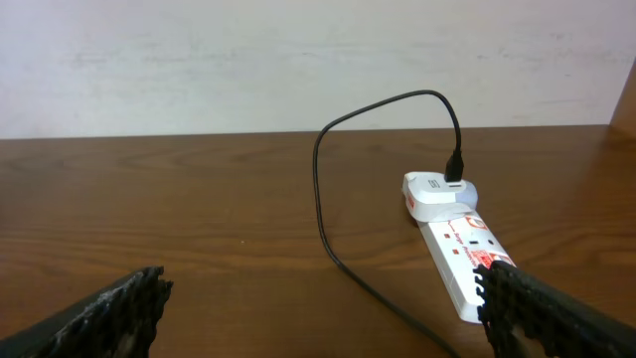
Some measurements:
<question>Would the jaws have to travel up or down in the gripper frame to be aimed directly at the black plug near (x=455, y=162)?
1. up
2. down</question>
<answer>2</answer>
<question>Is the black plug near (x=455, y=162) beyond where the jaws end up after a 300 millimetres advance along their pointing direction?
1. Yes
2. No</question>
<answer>2</answer>
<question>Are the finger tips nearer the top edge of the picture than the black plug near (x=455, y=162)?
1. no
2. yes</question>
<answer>1</answer>
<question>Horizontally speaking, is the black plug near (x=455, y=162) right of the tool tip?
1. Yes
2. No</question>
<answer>1</answer>
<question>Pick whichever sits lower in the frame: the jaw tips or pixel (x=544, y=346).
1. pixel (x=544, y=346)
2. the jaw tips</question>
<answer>1</answer>
